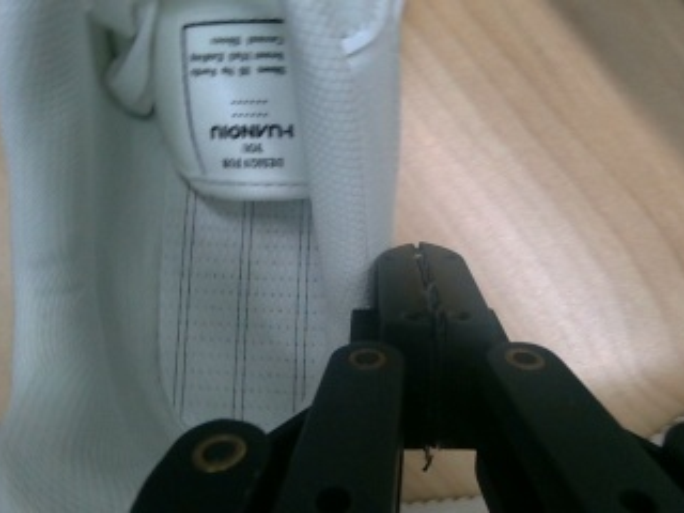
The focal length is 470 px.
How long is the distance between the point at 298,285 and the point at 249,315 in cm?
2.1

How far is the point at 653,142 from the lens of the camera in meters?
0.161

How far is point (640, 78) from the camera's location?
163 mm

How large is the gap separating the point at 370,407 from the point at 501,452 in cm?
2.1

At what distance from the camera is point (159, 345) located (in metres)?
0.175

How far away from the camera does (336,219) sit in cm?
12.4

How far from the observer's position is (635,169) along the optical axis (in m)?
0.161

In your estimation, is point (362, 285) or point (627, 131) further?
point (627, 131)

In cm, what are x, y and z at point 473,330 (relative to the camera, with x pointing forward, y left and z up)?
(7.9, -2.3, -1.3)

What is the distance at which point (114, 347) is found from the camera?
0.167 metres

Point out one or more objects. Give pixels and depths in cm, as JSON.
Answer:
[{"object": "printed tongue label", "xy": [244, 110], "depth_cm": 15.1}, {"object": "sneaker", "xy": [191, 266], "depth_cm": 17.6}]

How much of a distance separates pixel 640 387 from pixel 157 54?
0.660 ft

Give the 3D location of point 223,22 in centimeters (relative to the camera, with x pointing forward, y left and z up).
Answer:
(14.7, 3.7, 7.3)

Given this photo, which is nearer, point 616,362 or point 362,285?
point 362,285

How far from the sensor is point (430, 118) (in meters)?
0.171

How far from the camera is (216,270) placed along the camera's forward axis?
0.572 ft

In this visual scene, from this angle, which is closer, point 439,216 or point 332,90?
point 332,90
